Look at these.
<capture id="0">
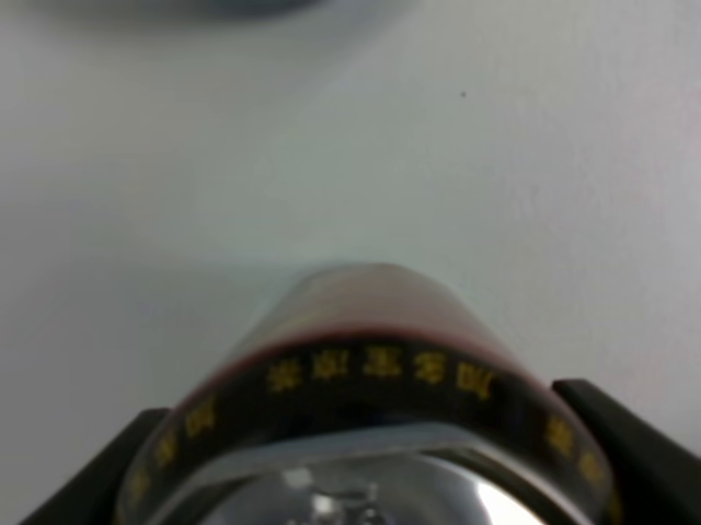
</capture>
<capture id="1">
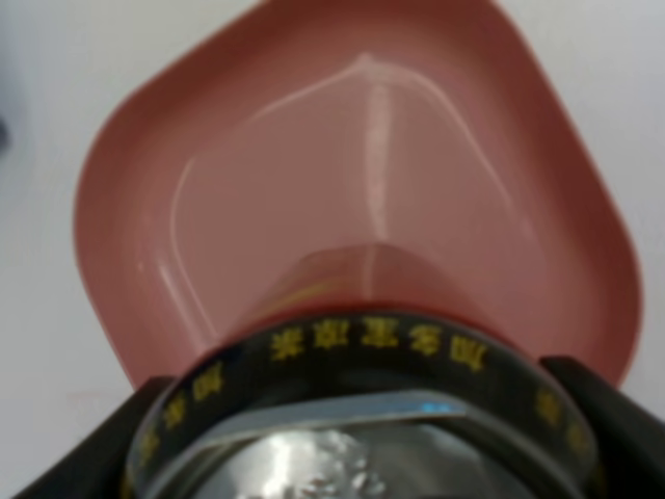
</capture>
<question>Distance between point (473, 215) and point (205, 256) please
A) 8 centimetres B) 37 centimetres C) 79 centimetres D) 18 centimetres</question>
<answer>A) 8 centimetres</answer>
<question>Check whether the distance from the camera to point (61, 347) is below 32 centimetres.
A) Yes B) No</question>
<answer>A) Yes</answer>
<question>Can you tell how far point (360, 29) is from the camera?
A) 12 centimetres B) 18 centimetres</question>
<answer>B) 18 centimetres</answer>
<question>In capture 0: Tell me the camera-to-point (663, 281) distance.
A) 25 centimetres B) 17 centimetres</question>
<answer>B) 17 centimetres</answer>
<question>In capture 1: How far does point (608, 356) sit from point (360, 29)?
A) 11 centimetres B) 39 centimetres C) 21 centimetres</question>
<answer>A) 11 centimetres</answer>
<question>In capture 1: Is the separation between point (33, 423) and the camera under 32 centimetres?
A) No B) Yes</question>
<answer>B) Yes</answer>
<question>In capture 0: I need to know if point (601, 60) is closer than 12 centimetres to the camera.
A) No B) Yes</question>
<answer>A) No</answer>
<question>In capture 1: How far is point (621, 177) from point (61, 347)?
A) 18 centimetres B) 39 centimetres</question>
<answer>A) 18 centimetres</answer>
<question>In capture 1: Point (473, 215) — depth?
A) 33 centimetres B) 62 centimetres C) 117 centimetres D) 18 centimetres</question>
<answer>D) 18 centimetres</answer>
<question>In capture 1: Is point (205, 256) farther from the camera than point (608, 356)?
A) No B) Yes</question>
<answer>B) Yes</answer>
